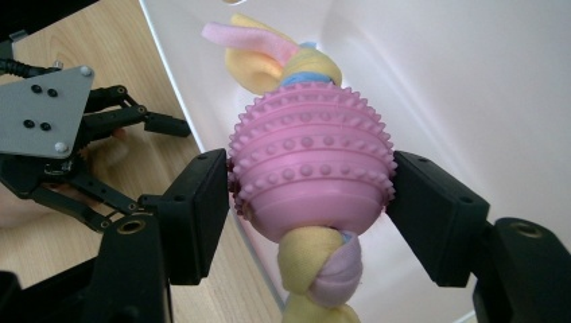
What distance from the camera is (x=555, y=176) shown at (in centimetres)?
17.8

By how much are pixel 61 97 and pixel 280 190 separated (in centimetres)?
16.2

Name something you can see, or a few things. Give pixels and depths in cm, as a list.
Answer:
- pink studded ball toy (310, 164): 7.7 cm

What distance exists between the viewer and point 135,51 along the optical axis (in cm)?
32.4

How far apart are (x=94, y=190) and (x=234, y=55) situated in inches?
6.32

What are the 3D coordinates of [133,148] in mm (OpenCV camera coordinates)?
(-151, -13, 292)

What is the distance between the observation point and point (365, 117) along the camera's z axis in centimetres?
8.6

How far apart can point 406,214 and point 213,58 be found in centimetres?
21.0

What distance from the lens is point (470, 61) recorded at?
7.85 inches

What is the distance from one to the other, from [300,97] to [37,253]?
1.035ft

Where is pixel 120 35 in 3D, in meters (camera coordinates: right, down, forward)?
(-0.187, -0.143, 0.331)

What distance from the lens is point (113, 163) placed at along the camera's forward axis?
0.947ft

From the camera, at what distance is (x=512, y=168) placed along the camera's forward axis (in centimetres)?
20.4

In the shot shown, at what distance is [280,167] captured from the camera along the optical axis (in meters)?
0.079

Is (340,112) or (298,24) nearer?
(340,112)

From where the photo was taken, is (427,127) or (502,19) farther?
(427,127)

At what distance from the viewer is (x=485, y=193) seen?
0.231 metres

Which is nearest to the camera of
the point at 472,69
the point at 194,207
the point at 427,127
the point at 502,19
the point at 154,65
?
the point at 194,207
